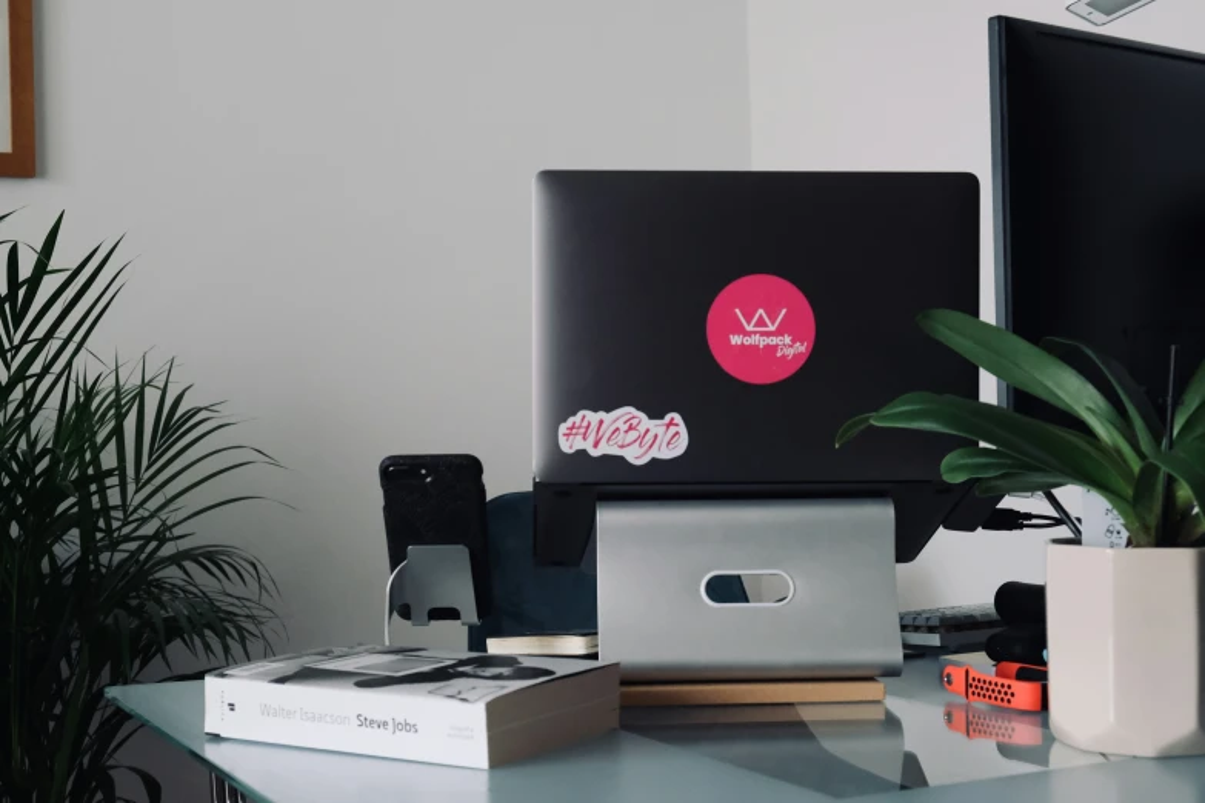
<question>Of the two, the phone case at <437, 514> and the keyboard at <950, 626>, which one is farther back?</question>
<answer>That's the keyboard.</answer>
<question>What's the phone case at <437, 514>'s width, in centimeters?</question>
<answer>I'd say 7.7 centimeters.</answer>
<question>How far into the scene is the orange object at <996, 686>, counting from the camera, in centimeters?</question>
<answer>That's 127.9 centimeters.</answer>
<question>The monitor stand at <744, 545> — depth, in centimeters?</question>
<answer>Estimated at 126.0 centimeters.</answer>
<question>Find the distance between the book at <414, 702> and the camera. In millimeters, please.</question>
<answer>Roughly 1099 millimeters.</answer>
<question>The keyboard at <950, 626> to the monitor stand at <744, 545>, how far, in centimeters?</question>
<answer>I'd say 34.9 centimeters.</answer>
